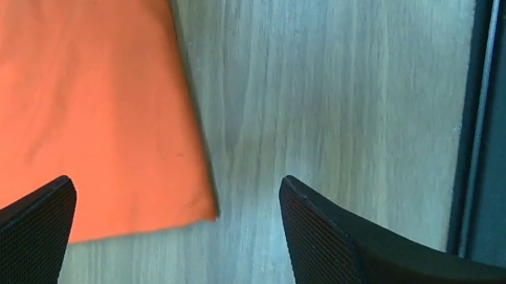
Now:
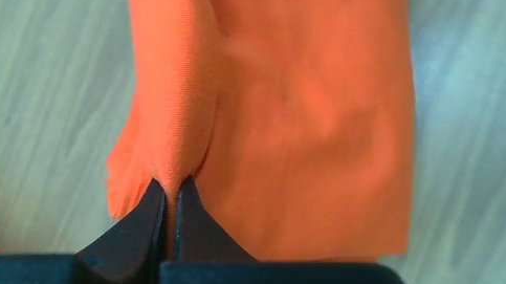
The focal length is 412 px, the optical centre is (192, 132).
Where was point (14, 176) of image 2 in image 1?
out of view
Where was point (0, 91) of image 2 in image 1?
out of view
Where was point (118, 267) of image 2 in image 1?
on the gripper
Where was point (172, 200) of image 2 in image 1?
on the gripper
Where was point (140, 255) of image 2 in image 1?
on the gripper
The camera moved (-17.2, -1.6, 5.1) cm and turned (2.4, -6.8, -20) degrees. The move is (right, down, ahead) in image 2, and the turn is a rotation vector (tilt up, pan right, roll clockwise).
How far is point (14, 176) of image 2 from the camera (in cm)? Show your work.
In image 1: out of view, so can't triangulate
Estimated depth ≈ 39.2 cm
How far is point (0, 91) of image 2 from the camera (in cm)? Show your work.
In image 1: out of view, so can't triangulate
Estimated depth ≈ 42.2 cm
